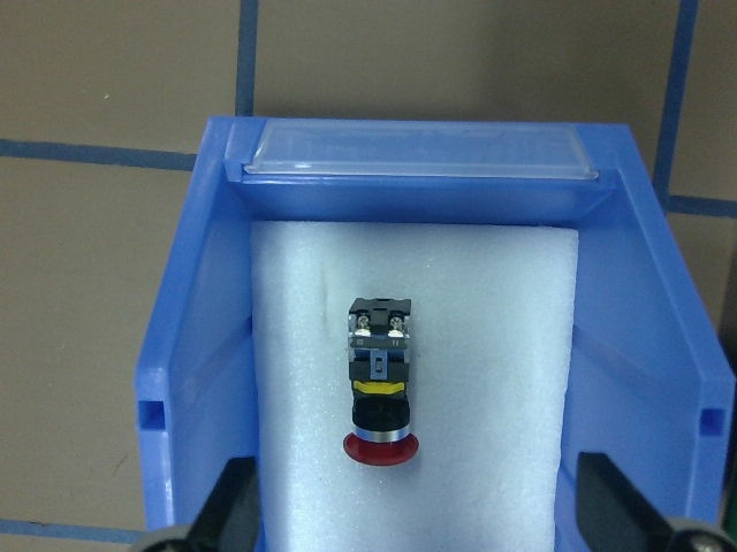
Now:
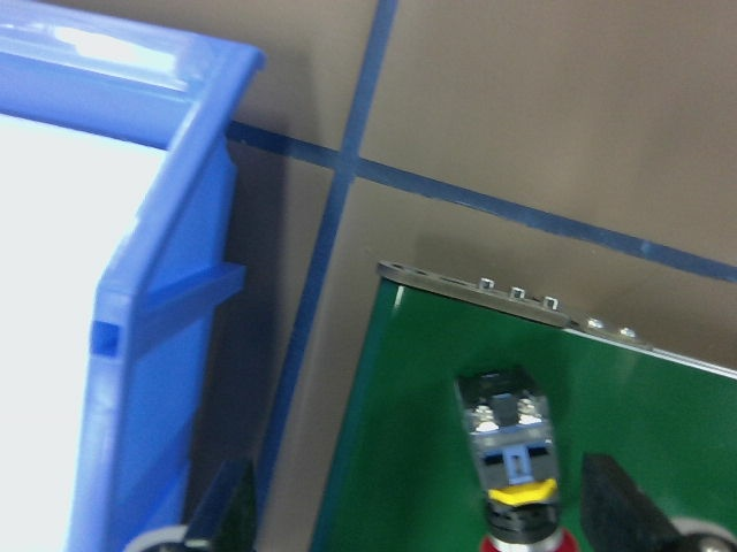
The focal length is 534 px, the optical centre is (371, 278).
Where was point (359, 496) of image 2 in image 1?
out of view
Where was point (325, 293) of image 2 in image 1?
hidden
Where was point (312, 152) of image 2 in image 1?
hidden
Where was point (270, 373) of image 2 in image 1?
hidden
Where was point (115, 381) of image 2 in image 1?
[719, 454]
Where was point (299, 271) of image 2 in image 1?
hidden
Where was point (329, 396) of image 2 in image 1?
hidden
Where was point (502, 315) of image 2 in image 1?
out of view
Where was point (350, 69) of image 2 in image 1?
[656, 118]
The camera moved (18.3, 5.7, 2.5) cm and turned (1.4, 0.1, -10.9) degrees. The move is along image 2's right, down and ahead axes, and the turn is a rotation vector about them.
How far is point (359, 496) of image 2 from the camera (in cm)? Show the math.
In image 1: out of view, so can't triangulate
Depth by eye ≈ 23.4 cm
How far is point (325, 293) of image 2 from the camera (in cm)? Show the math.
In image 1: hidden, so can't triangulate
Depth by eye ≈ 29.3 cm
